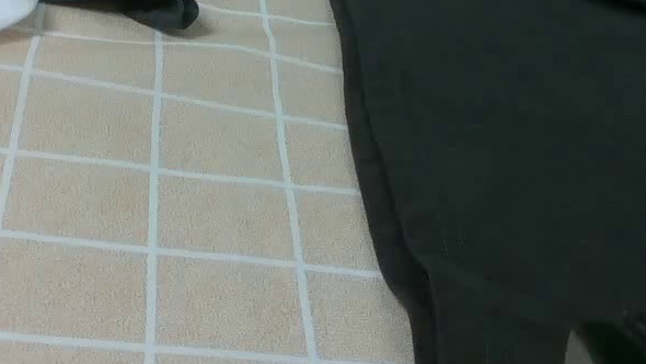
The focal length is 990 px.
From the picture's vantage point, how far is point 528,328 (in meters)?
0.319

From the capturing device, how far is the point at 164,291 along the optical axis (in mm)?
295

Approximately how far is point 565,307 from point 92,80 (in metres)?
0.187

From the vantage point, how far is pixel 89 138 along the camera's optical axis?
34.0 centimetres

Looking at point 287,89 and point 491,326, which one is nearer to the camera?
point 491,326

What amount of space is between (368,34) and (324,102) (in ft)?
0.195

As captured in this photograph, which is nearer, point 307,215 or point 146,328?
point 146,328

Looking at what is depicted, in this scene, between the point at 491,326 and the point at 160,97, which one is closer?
the point at 491,326

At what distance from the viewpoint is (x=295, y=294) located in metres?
0.309

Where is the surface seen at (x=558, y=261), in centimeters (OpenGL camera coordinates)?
(8.1, -2.7, -34.7)

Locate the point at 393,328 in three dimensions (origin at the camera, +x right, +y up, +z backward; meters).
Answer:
(0.022, -0.045, -0.308)

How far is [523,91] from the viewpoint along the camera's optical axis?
43.9 cm

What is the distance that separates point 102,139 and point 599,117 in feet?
0.718

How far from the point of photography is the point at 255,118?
0.375m

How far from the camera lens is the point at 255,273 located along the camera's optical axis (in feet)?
1.020

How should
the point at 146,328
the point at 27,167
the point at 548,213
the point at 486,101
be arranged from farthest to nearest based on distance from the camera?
the point at 486,101, the point at 548,213, the point at 27,167, the point at 146,328

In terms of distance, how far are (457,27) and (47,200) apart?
0.233 m

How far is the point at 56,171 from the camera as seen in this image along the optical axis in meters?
0.323

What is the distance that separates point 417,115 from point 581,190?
0.069m

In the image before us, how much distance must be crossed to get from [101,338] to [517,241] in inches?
5.86

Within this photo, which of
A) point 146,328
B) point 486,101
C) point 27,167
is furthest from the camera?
point 486,101

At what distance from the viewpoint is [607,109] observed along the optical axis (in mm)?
446

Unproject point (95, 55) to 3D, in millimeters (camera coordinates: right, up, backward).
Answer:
(-88, 49, -379)
